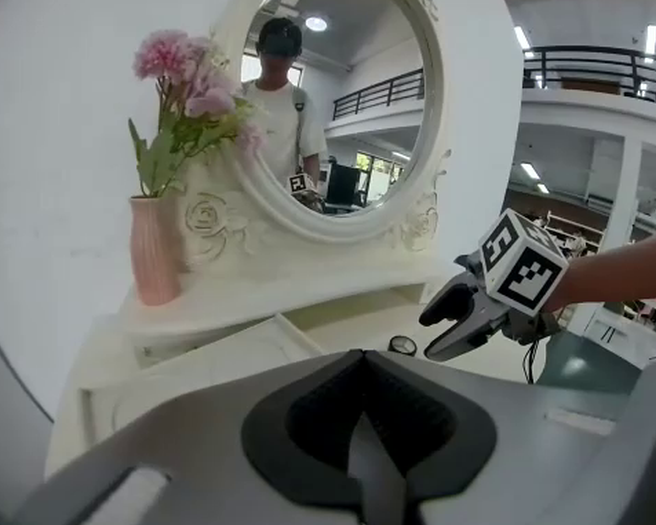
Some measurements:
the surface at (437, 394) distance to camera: 0.060 metres
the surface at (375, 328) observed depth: 0.400 metres
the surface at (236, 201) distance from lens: 0.314 metres
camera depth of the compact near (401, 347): 0.328 metres
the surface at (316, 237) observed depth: 0.397 metres
